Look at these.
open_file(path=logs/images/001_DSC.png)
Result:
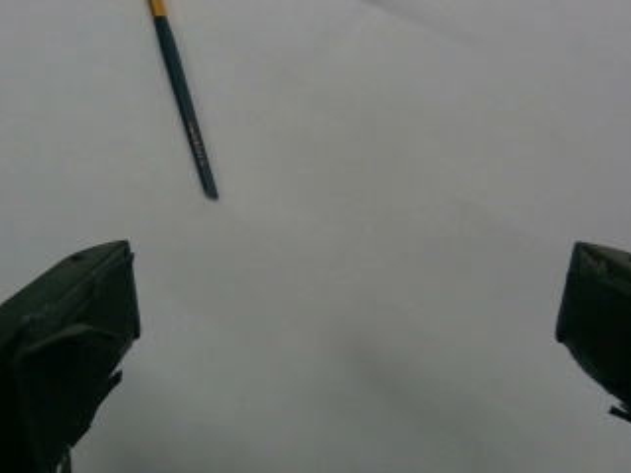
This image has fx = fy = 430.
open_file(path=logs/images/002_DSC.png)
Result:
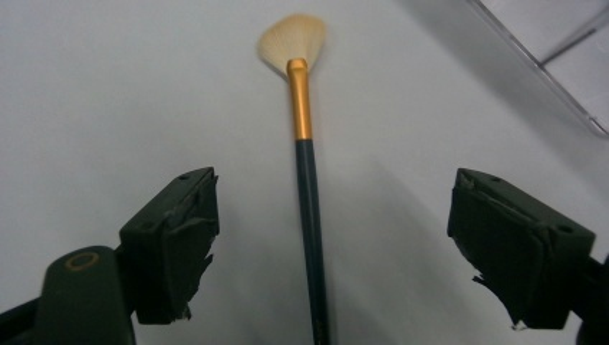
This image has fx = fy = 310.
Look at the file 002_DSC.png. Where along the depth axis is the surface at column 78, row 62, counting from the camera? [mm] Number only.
147
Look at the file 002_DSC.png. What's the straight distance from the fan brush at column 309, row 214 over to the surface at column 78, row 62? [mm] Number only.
131
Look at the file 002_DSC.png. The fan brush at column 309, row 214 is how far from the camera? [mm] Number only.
129
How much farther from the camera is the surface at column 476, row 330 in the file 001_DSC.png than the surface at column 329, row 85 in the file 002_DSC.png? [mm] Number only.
24
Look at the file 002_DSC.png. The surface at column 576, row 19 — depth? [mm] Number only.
126
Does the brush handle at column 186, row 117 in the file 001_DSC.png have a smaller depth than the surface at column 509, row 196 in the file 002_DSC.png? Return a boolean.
false
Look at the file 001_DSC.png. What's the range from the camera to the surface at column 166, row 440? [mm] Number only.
147
